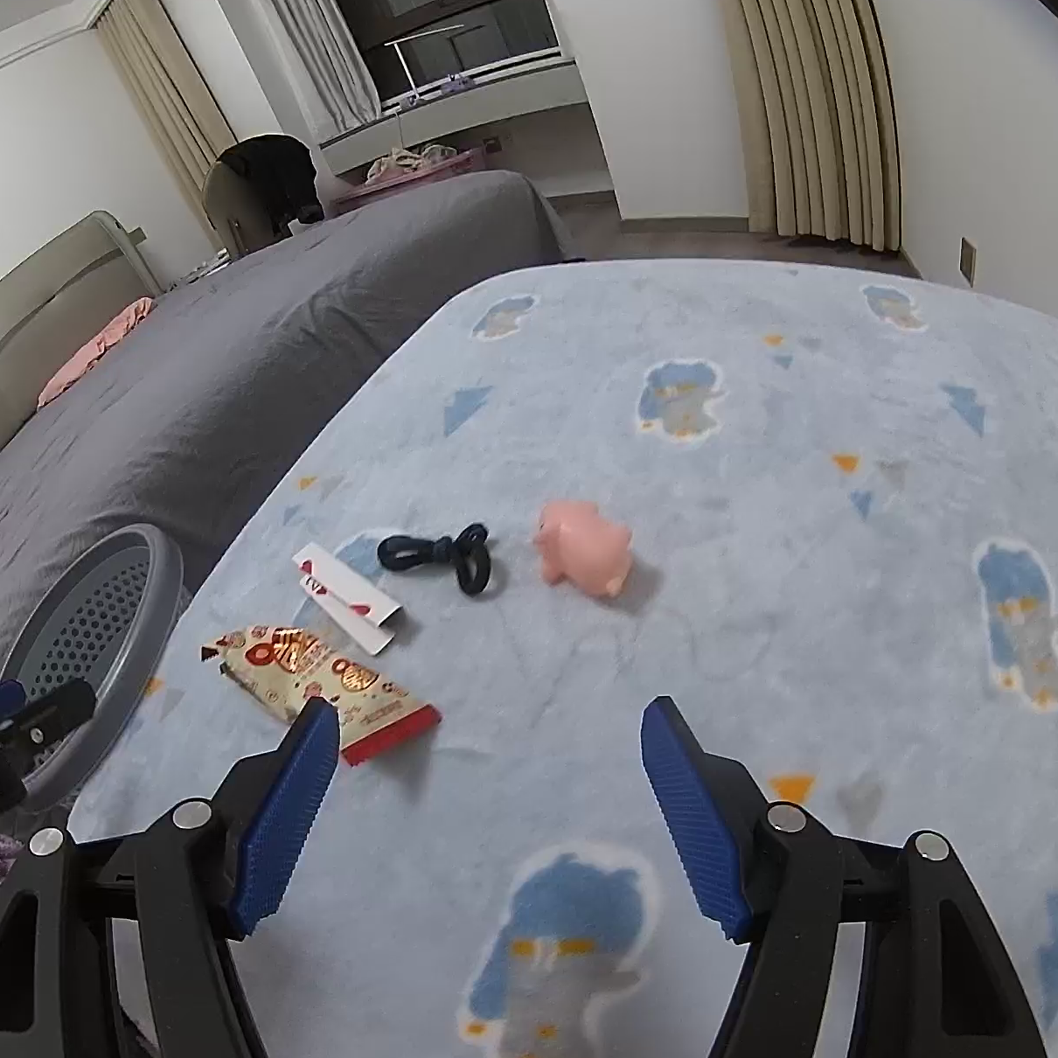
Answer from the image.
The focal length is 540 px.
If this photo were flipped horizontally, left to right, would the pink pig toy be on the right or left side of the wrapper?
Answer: left
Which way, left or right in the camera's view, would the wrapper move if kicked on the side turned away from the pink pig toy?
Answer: right
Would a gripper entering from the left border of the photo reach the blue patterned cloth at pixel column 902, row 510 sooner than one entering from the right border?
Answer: no
